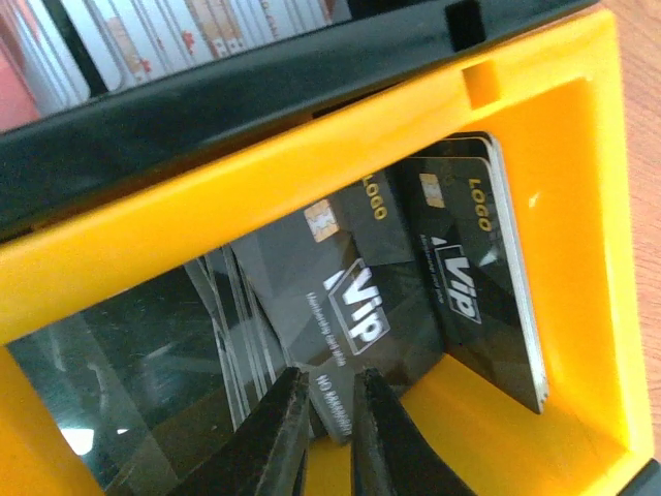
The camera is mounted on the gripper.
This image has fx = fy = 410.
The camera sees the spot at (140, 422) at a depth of 125 mm.
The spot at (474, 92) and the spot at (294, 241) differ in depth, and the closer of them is the spot at (474, 92).
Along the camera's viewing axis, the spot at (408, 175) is 139 mm out.
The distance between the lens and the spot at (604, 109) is 91 mm.
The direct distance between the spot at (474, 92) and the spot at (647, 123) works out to 189 mm.
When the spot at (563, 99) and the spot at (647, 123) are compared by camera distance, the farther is the spot at (647, 123).
